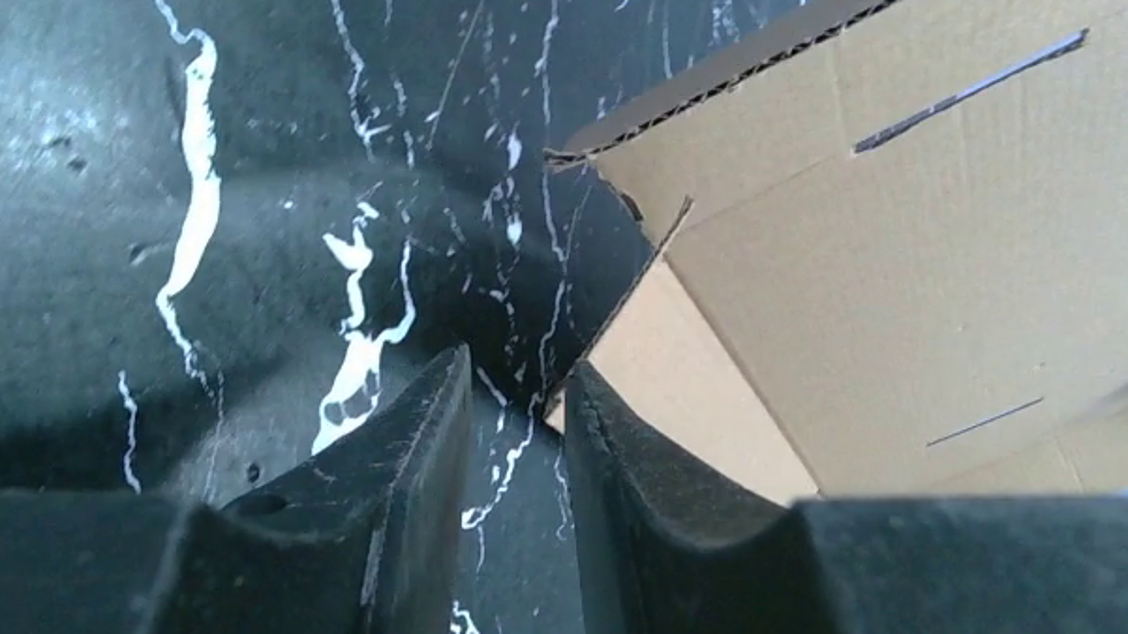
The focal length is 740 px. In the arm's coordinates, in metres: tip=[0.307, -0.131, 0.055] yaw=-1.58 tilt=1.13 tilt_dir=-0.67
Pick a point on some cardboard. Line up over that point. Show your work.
Cardboard: pixel (952, 196)
Spot straight below the gripper: (380, 352)
Offset right in the picture: about 0.099 m
Offset up in the picture: about 0.038 m
Picture right, in the arm's axes = (cos(yaw), sin(yaw)) = (cos(-1.58), sin(-1.58)) = (-0.009, -1.000)
Picture up, in the arm's axes = (-sin(yaw), cos(yaw)) = (1.000, -0.009)
Move = offset right * picture right + offset up * picture up = 0.099 * (-0.009, -1.000) + 0.038 * (1.000, -0.009) = (0.037, -0.099) m
Goal = tip + move = (0.307, -0.131) + (0.037, -0.099) = (0.344, -0.230) m
Distance to move = sqrt(0.037^2 + (-0.099)^2) = 0.106 m
Lined up before the move (within 0.02 m)? 0.106 >= 0.02, so no
